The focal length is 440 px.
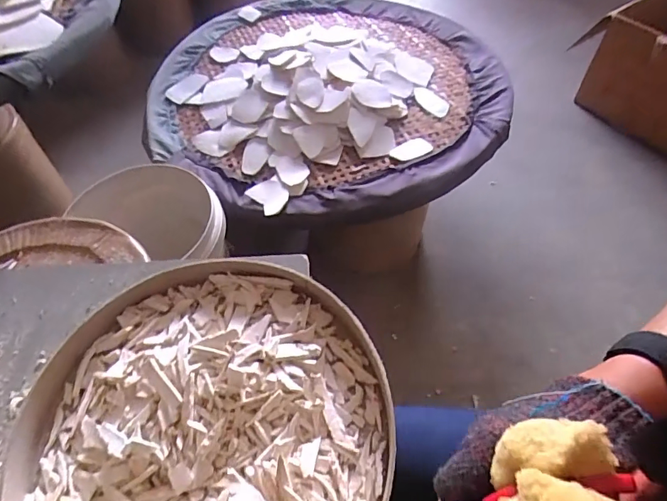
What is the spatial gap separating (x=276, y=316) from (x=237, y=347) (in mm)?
48

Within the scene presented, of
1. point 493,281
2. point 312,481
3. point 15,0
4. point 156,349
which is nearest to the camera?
point 312,481

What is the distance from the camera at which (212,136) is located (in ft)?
3.20

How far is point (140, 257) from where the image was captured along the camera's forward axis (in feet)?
1.67

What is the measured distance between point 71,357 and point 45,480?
0.334ft

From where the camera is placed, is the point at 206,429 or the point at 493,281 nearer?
the point at 206,429

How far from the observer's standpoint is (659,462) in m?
0.33

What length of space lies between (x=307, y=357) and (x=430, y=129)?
69.3 cm

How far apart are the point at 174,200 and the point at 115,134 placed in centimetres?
55.1

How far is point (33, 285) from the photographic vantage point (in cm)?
48.7

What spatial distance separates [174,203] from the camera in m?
0.95

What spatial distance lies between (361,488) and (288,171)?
667mm

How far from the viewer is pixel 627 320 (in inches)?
39.89

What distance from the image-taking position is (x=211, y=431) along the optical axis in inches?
13.92

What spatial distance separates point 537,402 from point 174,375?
28.5 centimetres

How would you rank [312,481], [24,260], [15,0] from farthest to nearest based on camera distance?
1. [15,0]
2. [24,260]
3. [312,481]

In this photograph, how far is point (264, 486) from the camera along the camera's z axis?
13.42 inches

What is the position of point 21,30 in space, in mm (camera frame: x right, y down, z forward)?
(-557, -393, 759)

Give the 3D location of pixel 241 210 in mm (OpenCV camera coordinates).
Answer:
(-185, -81, 874)

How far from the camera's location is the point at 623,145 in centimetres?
126.0

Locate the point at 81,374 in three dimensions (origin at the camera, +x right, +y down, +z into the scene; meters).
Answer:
(-0.234, 0.115, 0.401)

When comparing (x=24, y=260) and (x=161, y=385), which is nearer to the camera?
(x=161, y=385)
